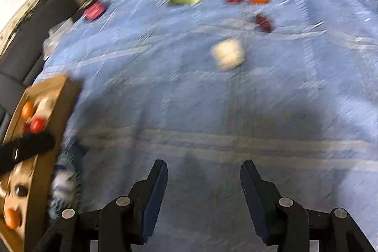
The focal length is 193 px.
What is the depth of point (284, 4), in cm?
22.5
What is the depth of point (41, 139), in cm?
10.7
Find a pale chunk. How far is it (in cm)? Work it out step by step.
Location: (228, 53)
Endpoints: (222, 41), (234, 68)
Size in the image = √((234 - 222)² + (68 - 41)²) = 30 px
Real size ≈ 3.1 cm
Depth = focal length × real size / size in the image = 193 × 3.1 / 30 = 19.9 cm
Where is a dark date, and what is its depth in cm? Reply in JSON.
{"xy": [263, 22], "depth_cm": 20.5}
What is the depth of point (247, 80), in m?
0.19
